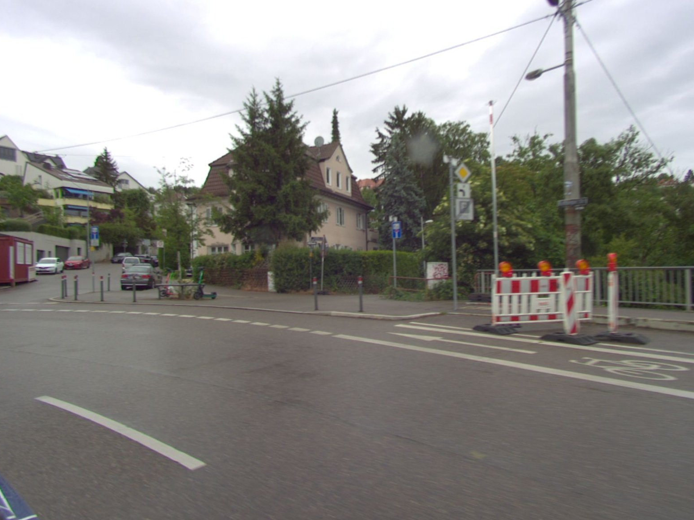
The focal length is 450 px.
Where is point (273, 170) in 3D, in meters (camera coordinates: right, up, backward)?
(-4.45, 5.30, -26.94)

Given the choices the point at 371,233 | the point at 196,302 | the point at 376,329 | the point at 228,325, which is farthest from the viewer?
the point at 371,233

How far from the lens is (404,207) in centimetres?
3801

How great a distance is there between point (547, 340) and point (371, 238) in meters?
36.1

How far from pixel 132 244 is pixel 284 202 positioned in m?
57.2

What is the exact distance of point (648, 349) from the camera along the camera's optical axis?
6779 mm

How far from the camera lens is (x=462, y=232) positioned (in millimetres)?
16714

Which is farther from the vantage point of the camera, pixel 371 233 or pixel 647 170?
pixel 371 233

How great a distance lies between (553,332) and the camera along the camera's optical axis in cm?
870

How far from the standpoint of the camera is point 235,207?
91.1 ft

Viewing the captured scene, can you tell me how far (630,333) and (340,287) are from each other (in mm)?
17015

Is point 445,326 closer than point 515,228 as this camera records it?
Yes

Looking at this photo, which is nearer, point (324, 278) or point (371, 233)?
point (324, 278)

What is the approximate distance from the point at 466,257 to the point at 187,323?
1039 cm

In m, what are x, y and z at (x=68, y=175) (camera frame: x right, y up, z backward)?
(-47.14, 13.85, -75.18)

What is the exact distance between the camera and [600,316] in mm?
9143

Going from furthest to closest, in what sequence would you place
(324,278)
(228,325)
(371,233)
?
(371,233), (324,278), (228,325)

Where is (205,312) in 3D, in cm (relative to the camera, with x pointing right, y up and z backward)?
(-415, -150, -1303)

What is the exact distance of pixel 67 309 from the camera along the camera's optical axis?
47.5ft

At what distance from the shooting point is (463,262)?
1674 cm

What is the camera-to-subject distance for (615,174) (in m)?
25.7

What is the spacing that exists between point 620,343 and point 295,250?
1785 cm

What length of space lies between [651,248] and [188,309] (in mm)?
34949
